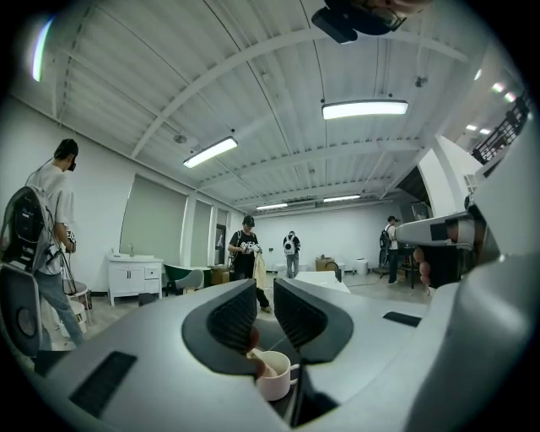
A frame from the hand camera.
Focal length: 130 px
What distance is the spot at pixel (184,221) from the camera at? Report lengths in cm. 305.3 cm.
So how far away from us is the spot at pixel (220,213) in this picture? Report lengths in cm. 444.0 cm.
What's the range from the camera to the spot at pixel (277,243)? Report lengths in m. 4.815 m.
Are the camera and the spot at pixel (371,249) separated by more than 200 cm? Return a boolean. True
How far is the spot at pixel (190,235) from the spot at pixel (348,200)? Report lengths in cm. 516.6 cm.
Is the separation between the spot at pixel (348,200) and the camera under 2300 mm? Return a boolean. False
